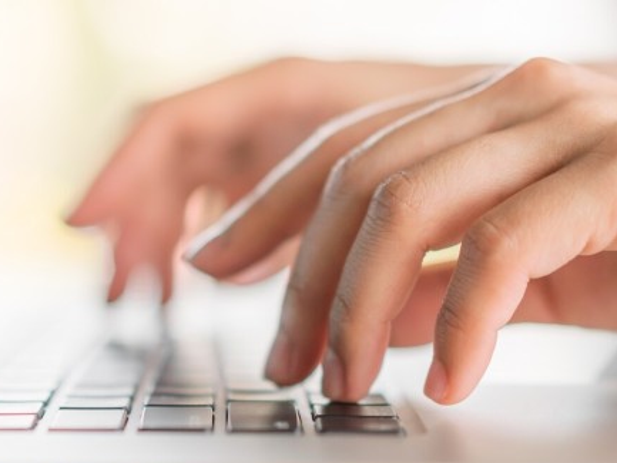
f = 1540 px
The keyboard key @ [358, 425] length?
18 mm
